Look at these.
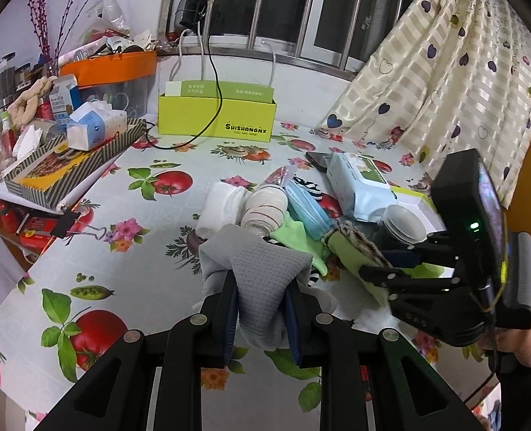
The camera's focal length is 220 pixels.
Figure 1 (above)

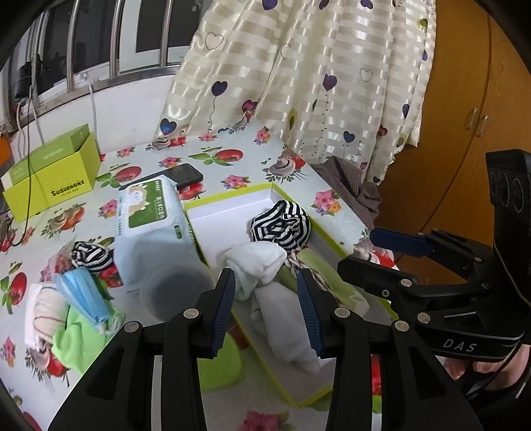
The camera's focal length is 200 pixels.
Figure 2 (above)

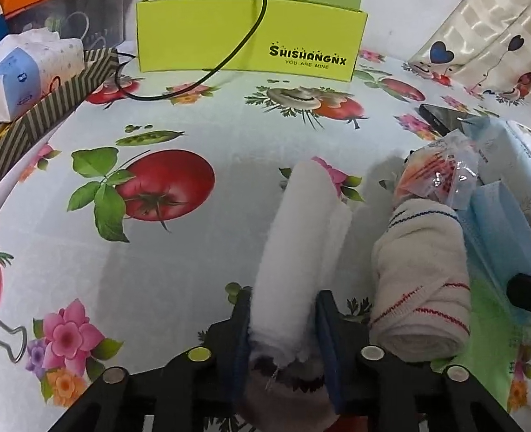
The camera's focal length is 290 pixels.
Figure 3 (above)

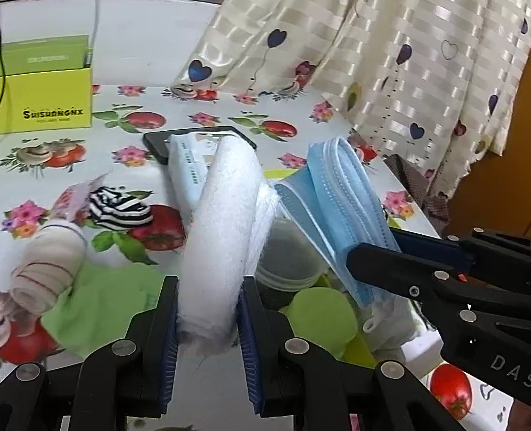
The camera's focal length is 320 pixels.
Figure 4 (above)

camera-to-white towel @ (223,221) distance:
11.9 cm.
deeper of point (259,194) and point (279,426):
Point (279,426).
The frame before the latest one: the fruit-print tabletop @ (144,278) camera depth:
13.4 cm.
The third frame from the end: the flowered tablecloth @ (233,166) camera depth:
43.3 cm.
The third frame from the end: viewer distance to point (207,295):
9.3 cm.
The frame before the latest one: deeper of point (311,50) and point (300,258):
Point (311,50).
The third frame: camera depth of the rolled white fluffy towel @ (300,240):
11.8 cm.
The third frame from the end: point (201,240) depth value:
26.9 cm.
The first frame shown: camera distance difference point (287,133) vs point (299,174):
17.7 cm.
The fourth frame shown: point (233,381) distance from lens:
21.1 cm.
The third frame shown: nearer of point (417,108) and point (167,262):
Point (167,262).
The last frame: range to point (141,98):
53.7 cm.
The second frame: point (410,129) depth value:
63.6 cm.
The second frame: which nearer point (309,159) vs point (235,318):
Point (235,318).
